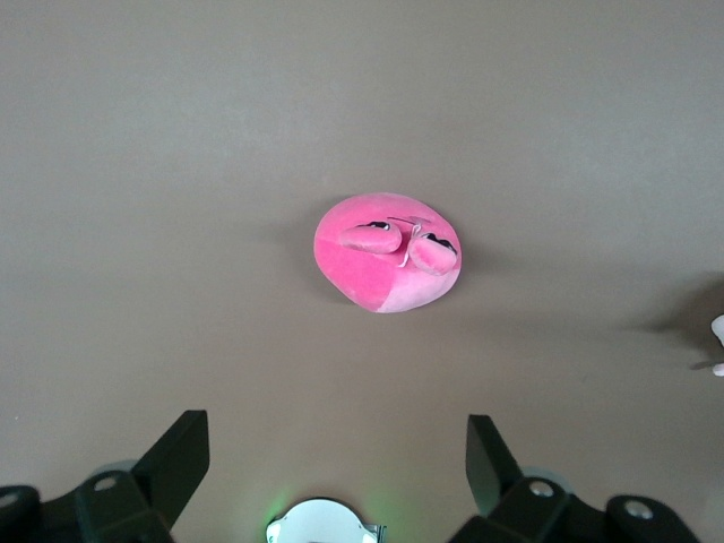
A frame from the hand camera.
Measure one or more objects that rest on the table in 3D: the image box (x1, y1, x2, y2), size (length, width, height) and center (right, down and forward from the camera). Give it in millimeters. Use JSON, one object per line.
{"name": "pink plush toy", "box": [314, 193, 462, 312], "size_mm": [174, 135, 186], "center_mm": [28, -25, 537]}

